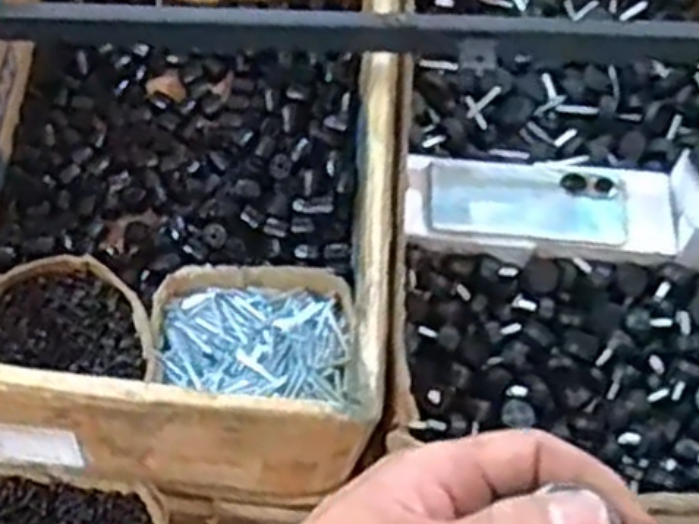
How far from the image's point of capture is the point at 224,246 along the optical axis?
0.92m

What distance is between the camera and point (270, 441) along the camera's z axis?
715 mm

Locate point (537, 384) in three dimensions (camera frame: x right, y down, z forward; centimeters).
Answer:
(14.5, 9.9, 86.9)

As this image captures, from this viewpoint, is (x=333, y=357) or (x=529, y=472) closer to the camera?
(x=529, y=472)

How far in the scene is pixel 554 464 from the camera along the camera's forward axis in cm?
41.0

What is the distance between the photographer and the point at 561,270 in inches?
36.31

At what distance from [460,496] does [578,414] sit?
0.49 meters

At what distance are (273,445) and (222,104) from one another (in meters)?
0.41

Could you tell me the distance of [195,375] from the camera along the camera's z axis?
0.80 m

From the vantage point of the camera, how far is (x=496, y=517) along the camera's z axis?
1.202ft

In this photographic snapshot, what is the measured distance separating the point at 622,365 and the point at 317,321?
0.831 feet

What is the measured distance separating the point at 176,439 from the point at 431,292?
0.890ft

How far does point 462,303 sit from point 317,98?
24.4 cm

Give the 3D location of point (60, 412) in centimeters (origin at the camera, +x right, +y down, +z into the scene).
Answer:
(-20.1, 10.5, 70.1)

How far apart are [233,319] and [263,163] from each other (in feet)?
0.60

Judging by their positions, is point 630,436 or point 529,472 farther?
point 630,436

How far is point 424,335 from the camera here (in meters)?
0.88

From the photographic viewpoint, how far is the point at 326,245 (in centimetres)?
92.0

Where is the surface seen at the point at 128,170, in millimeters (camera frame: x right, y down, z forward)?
(-209, -86, 962)

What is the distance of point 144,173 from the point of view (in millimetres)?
963
